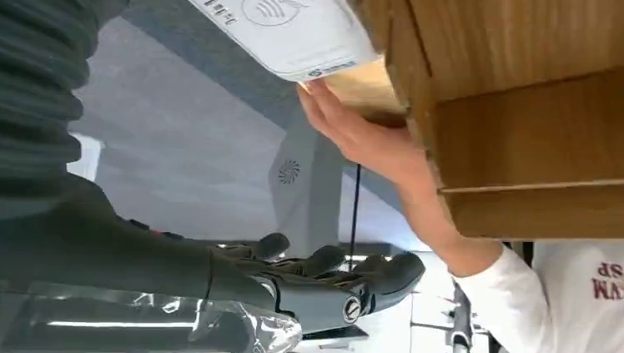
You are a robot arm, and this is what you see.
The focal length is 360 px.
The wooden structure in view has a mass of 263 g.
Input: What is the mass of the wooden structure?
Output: 263 g
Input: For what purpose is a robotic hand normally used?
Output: It is normally used to grasp and manipulate objects.
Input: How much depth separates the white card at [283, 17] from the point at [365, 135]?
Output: 11.6 cm
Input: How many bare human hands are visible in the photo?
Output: One hand
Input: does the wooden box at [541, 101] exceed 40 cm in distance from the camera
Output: no
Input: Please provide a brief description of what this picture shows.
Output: A black robotic hand is seen near a wooden box-like structure and a white object bearing a wave symbol, while a person in a white sleeve reaches in.
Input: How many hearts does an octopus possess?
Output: Three hearts
